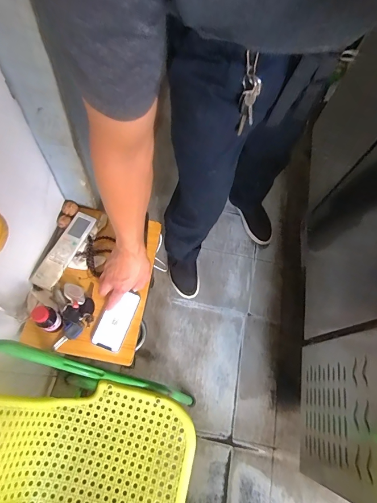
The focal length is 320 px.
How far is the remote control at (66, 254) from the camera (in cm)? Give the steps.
Edge pixels: (89, 215), (39, 287)
Real size across the view ~ 19.5 cm
Apparent size = sqrt((89 - 39)**2 + (287 - 215)**2) = 88 px
Distance from the camera = focal length * real size / apparent size = 320 * 19.5 / 88 = 70.9 cm
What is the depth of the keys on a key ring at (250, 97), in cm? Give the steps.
Edge pixels: (251, 50), (240, 135)
Real size across the view ~ 14.6 cm
Apparent size = sqrt((251 - 240)**2 + (135 - 50)**2) = 86 px
Distance from the camera = focal length * real size / apparent size = 320 * 14.6 / 86 = 54.3 cm
